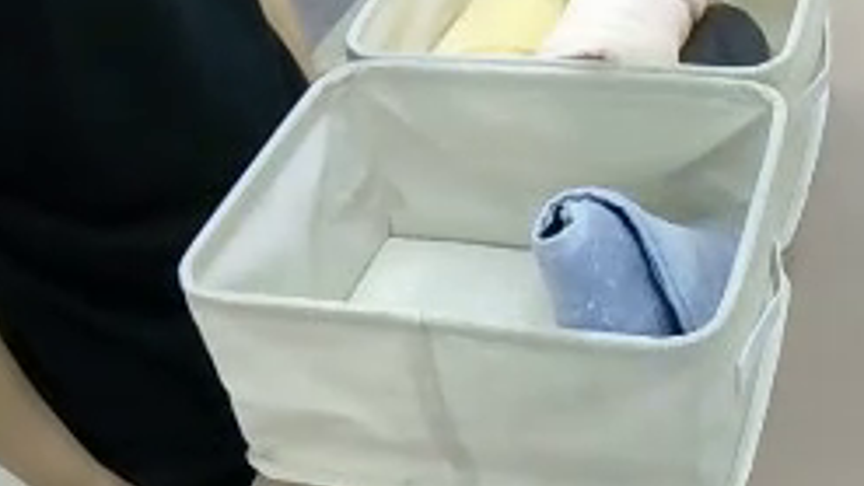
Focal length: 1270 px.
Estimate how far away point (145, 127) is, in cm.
75.9
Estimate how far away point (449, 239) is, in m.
0.822
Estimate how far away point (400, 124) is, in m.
0.768
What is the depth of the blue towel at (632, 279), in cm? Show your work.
Physical span ≈ 5.7 cm
Endpoints: (628, 333), (639, 208)
Span in the image = √((639 − 628)² + (333 − 208)²) = 125 px
Distance = focal length × physical span ÷ span in the image = 1270 × 5.7 ÷ 125 = 57.9 cm
